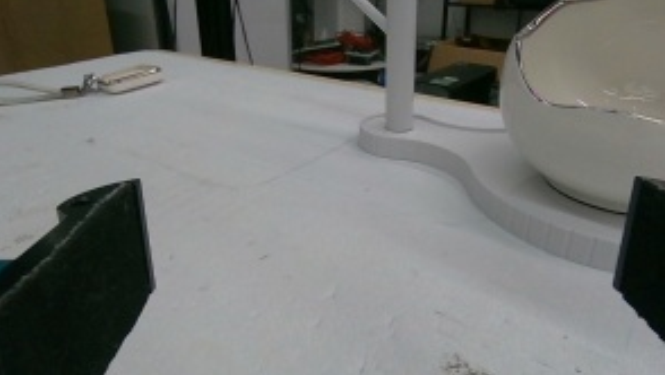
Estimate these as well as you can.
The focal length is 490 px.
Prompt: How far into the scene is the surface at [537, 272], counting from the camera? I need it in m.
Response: I'd estimate 0.22 meters.

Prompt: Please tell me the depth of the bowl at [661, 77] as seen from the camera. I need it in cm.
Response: Depth: 27 centimeters.

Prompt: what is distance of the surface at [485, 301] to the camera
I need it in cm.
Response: Looks like 20 centimeters.

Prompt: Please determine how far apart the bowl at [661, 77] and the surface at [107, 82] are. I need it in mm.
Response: Looks like 478 millimeters.

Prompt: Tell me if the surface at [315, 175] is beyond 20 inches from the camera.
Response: No.

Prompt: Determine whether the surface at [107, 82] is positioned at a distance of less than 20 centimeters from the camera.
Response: No.

